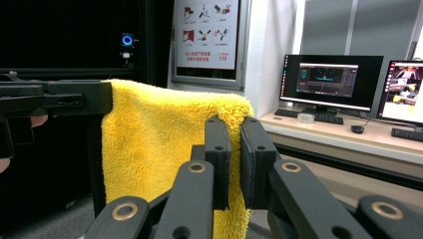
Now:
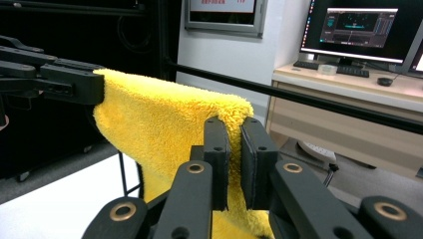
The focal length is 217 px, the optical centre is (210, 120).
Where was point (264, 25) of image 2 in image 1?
[245, 80]
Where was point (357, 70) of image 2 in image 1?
[332, 117]
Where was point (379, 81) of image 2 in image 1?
[352, 128]
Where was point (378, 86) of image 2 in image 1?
[352, 133]
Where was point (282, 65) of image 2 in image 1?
[265, 114]
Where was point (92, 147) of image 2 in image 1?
[75, 203]
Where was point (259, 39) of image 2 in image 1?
[242, 92]
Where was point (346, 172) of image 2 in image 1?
hidden
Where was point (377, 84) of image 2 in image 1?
[351, 131]
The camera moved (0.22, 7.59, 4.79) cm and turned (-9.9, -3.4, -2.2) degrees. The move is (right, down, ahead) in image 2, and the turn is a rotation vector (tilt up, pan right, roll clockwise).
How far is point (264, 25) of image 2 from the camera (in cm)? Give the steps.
Match in image 1: (245, 80)
Lens distortion: small
Without the rotation = (245, 80) rotated by (9.9, 3.4, 2.2) degrees = (263, 41)
Shift in y = 41 - 25 = 16 px
Pixels from centre = 41 - 120 = -79 px
Depth = (focal length × move down - pixels from centre × move ahead) / shift = (217 × 7.59 - (-79) × 4.79) / 16 = (1647.03 - (-378.41)) / 16 = 2025.44 / 16 = 126.6 cm
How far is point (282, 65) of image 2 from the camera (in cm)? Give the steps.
Match in image 1: (265, 114)
Lens distortion: small
Without the rotation = (265, 114) rotated by (9.9, 3.4, 2.2) degrees = (281, 78)
Shift in y = 78 - 65 = 13 px
Pixels from centre = 78 - 120 = -42 px
Depth = (focal length × move down - pixels from centre × move ahead) / shift = (217 × 7.59 - (-42) × 4.79) / 13 = (1647.03 - (-201.18)) / 13 = 1848.21 / 13 = 142.2 cm
